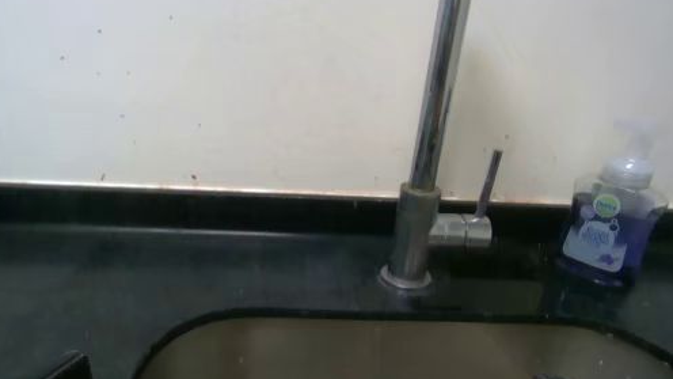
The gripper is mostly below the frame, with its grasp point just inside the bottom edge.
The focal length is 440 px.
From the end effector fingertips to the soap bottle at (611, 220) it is 34.6 centimetres.
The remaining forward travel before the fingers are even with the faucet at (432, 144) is 23.7 centimetres.
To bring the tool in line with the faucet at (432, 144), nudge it right.
